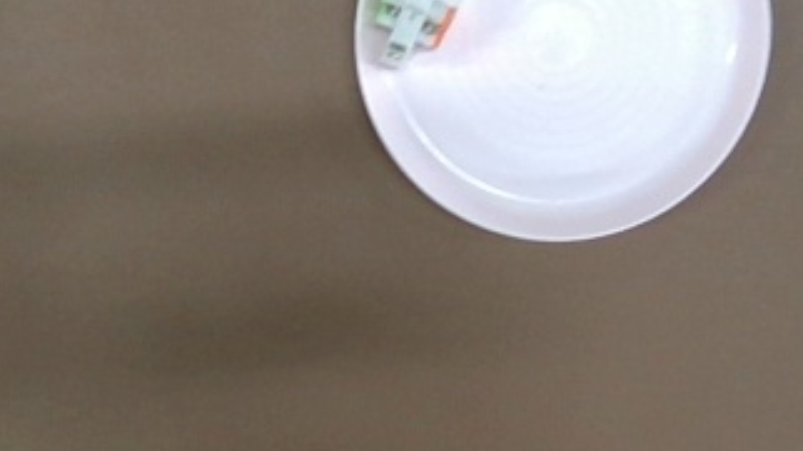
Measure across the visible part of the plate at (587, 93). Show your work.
Real size ≈ 18.5 cm
Edges: (355, 33), (769, 33)
Size in the image = 769 - 355 = 414 px
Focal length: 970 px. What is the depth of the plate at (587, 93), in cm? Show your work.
Distance = focal length * real size / size in the image = 970 * 18.5 / 414 = 43.3 cm
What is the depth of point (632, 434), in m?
0.488
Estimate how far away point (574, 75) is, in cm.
45.0
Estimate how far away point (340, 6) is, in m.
0.455
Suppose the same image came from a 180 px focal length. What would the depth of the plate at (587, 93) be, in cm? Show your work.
Distance = focal length * real size / size in the image = 180 * 18.5 / 414 = 8.0 cm
